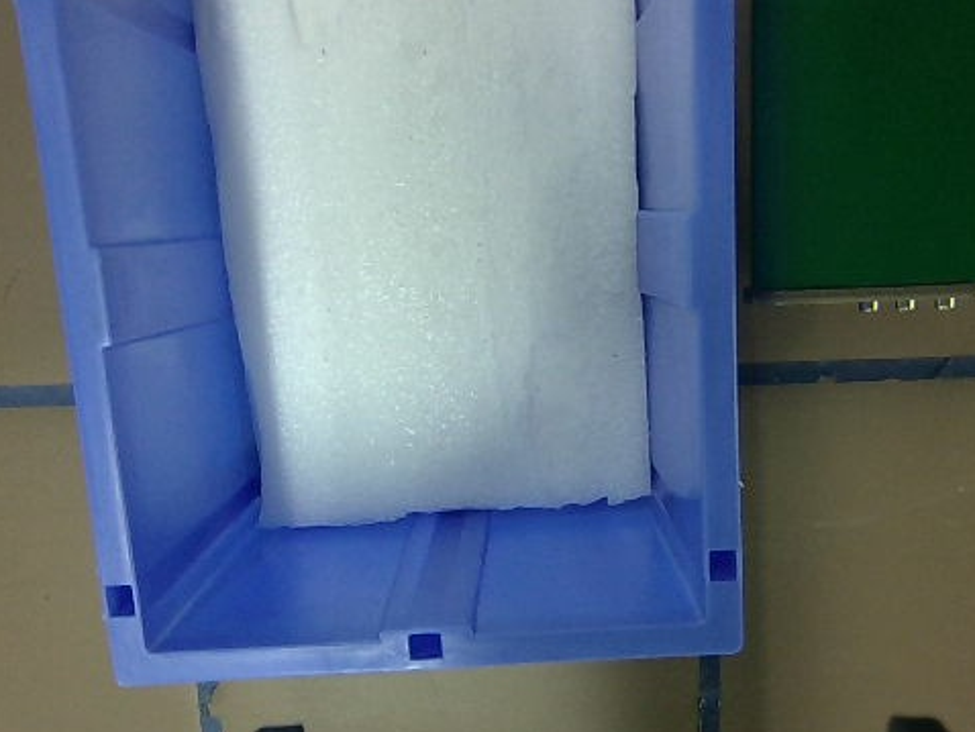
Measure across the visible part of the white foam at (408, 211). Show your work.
Real size ≈ 16.6 cm
Edges: (223, 220), (635, 202)
Apparent size = sqrt((635 - 223)^2 + (220 - 202)^2) = 412 px
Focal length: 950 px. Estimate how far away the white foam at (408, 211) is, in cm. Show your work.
Distance from the camera = focal length * real size / apparent size = 950 * 16.6 / 412 = 38.3 cm
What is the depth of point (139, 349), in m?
0.32
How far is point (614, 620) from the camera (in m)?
0.32
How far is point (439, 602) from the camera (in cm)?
33.8
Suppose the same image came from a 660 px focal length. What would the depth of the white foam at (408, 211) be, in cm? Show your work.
Distance from the camera = focal length * real size / apparent size = 660 * 16.6 / 412 = 26.6 cm
